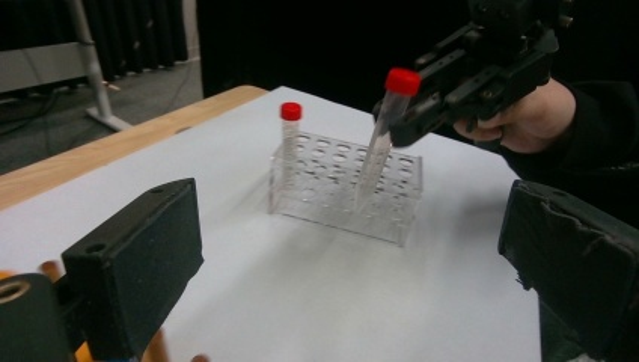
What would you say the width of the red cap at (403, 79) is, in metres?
0.020 metres
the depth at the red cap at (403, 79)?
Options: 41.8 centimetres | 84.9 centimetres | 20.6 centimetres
20.6 centimetres
